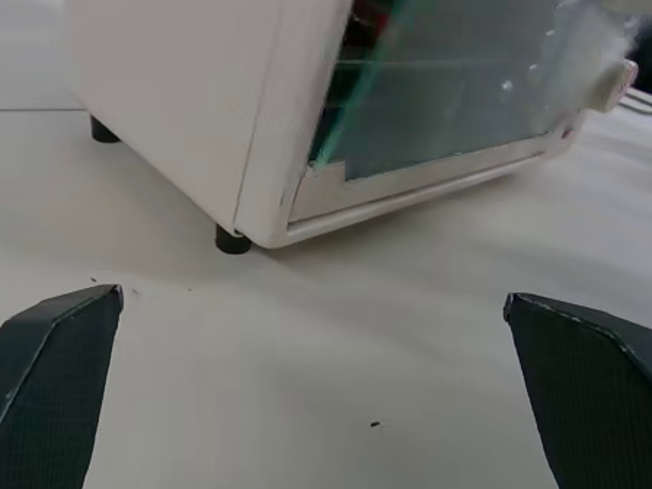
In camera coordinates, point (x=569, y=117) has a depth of 403 mm.
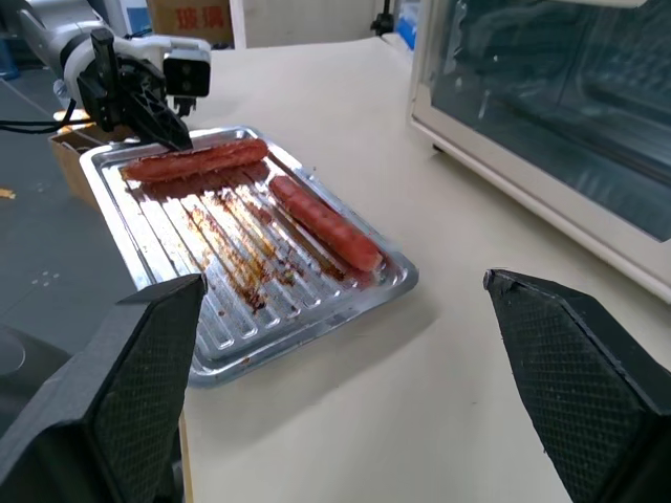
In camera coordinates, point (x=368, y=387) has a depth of 200 mm.
